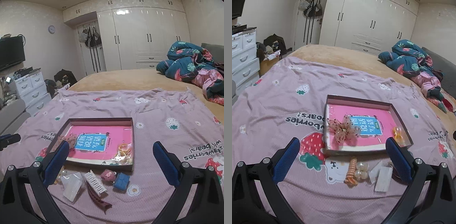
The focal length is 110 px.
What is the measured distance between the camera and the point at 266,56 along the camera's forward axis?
41.67 inches

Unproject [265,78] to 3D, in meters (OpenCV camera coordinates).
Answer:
(-0.411, -0.172, 0.420)

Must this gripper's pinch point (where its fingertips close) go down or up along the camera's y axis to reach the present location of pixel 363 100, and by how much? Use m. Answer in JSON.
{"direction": "up", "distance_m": 0.082}

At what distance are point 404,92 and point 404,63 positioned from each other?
2.173ft

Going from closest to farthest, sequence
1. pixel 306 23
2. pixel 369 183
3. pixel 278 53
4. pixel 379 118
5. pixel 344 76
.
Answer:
pixel 369 183 → pixel 379 118 → pixel 344 76 → pixel 278 53 → pixel 306 23

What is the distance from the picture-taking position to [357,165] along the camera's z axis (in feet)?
0.793

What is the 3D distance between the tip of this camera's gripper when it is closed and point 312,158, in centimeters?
16.3

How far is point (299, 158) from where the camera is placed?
0.766ft

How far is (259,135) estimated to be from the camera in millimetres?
237

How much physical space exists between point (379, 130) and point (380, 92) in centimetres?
26.5

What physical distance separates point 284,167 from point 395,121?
0.452 meters

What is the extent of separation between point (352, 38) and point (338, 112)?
2.515 metres

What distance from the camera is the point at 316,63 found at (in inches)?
25.60

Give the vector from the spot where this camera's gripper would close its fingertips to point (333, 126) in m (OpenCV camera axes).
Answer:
(-0.027, 0.011, 0.173)

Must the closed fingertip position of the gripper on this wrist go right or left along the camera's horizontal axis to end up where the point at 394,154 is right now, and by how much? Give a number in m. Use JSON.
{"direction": "right", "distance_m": 0.053}

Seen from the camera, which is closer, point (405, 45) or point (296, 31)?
point (405, 45)

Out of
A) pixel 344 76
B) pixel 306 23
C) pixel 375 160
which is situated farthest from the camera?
pixel 306 23

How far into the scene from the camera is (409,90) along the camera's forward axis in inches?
29.27

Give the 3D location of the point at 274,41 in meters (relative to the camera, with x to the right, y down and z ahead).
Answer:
(-1.333, -1.352, 1.375)

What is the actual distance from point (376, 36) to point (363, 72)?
2242 mm

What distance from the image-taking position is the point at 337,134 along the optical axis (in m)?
0.291

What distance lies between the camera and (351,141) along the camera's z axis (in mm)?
315

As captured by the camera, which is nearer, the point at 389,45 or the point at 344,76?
the point at 344,76

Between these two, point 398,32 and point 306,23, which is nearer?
point 398,32

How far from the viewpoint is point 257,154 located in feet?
0.648

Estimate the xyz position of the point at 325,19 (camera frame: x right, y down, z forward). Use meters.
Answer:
(-0.420, -2.142, 1.747)

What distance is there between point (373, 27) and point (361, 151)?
2815 mm
